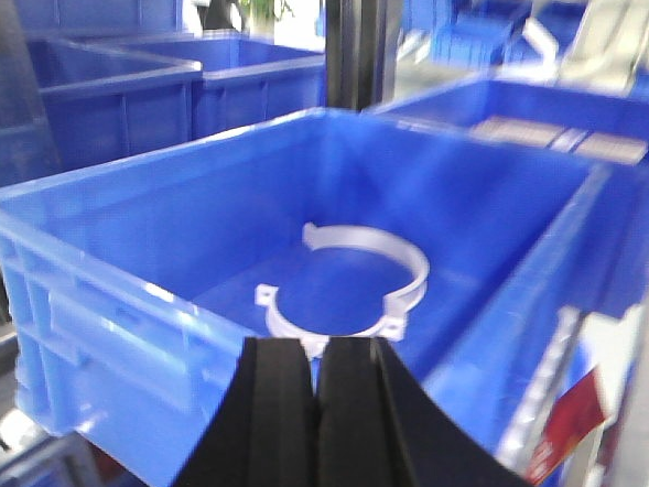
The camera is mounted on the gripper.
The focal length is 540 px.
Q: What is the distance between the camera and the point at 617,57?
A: Approximately 204.6cm.
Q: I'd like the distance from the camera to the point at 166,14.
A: Roughly 114.6cm.
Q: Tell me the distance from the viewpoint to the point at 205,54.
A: About 114.7cm.
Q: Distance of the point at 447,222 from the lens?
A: It's about 60.7cm away.
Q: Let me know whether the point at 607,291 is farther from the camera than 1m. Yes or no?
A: no
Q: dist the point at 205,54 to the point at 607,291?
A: approx 91.6cm
